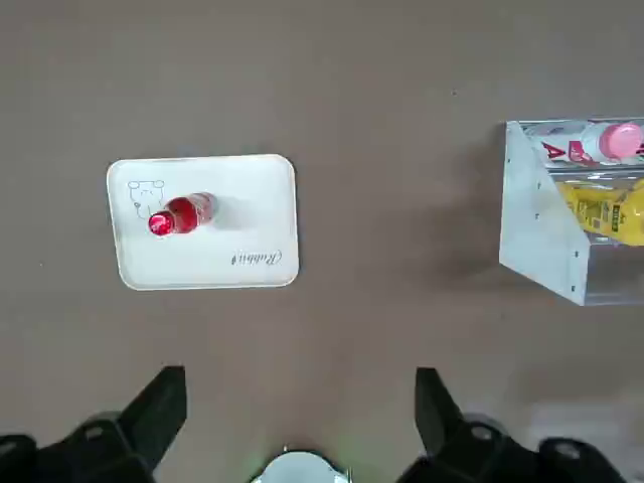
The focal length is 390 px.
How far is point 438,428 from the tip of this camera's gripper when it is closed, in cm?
6.3

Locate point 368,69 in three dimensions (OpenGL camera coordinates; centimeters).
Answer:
(7.1, 27.8, -61.0)

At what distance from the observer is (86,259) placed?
2.187 feet

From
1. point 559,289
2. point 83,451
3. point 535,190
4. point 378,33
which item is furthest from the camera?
point 378,33

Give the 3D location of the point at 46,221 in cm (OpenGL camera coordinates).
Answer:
(-46.7, 4.3, -65.3)

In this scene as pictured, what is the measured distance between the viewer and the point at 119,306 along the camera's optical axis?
0.685 meters

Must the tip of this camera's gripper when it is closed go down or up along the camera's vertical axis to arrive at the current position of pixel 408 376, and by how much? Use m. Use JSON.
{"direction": "down", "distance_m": 0.189}

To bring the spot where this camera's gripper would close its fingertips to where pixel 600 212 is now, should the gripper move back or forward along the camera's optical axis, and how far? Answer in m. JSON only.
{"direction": "forward", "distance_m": 0.286}

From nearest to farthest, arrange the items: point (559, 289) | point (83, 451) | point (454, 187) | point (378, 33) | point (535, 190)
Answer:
point (83, 451)
point (559, 289)
point (535, 190)
point (378, 33)
point (454, 187)

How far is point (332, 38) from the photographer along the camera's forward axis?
600mm

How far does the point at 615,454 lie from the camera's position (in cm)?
75.9

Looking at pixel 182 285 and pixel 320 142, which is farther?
pixel 182 285

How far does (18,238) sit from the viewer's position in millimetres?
658

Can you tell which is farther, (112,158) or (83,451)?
(112,158)

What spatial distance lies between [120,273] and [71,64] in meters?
0.339

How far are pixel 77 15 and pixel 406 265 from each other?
0.649 m

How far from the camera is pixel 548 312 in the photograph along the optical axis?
2.283ft

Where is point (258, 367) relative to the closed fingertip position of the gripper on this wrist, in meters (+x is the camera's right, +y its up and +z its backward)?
(-0.111, -0.170, -0.555)

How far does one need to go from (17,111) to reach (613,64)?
0.948 metres

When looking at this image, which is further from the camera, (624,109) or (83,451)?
(624,109)

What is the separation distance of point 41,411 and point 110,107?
1.878ft

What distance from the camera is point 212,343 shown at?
701 millimetres

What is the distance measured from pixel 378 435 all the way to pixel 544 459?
28.62 inches

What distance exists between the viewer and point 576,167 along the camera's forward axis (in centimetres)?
54.1

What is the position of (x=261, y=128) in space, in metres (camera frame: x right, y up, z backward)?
(-0.100, 0.191, -0.626)

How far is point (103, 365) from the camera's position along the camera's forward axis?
0.707 meters

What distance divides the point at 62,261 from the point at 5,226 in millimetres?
107
